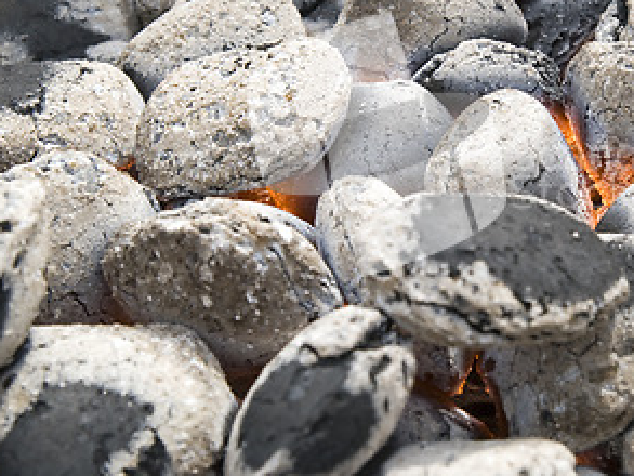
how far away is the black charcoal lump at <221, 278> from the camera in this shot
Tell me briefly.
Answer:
The distance between the lens and the black charcoal lump at <221, 278> is 33.3cm.
